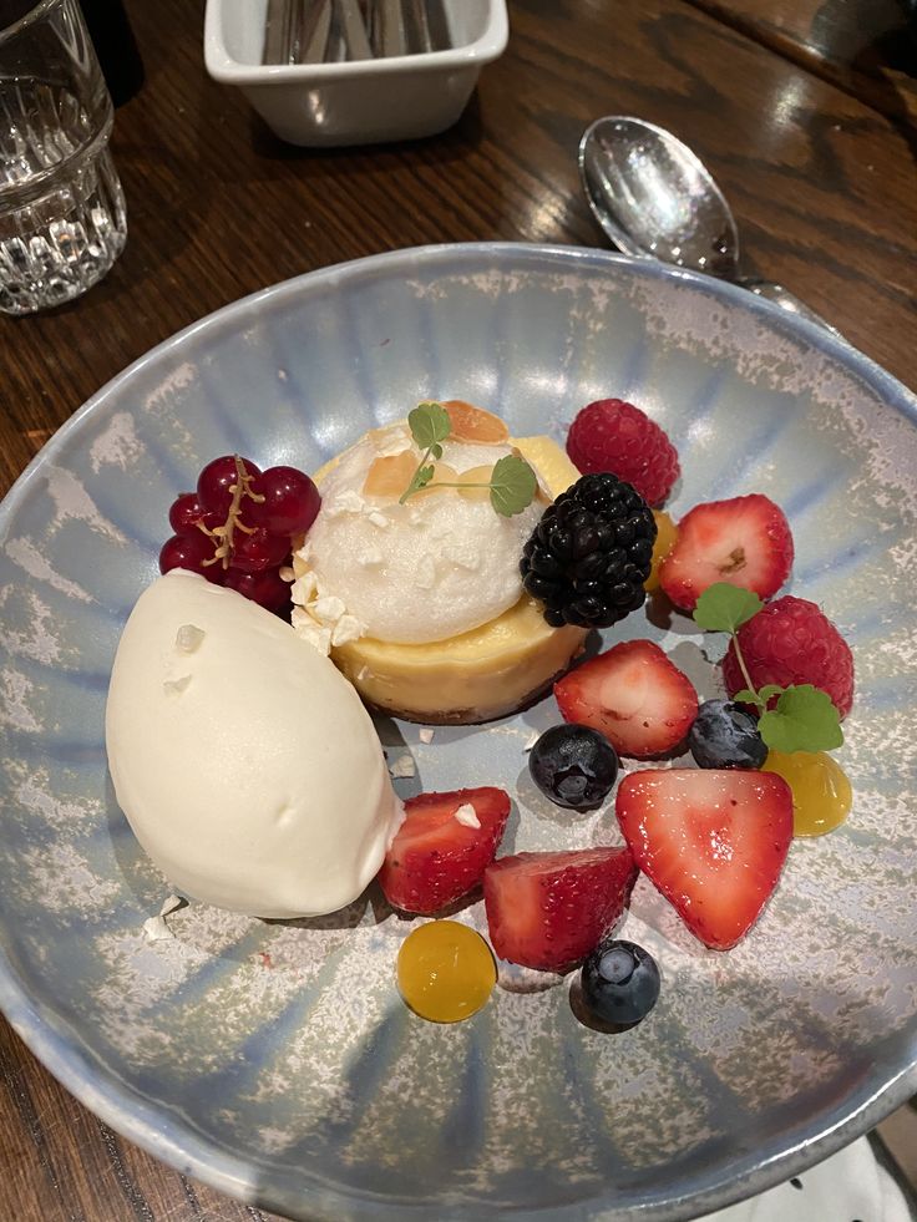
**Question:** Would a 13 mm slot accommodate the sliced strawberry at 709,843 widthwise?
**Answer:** no

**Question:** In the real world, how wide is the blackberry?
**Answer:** roughly 22 mm

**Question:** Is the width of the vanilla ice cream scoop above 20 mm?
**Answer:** yes

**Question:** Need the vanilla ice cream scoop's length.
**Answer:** roughly 63 mm

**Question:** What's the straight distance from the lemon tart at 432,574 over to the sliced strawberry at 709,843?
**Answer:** roughly 68 mm

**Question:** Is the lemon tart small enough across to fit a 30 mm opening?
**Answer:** no

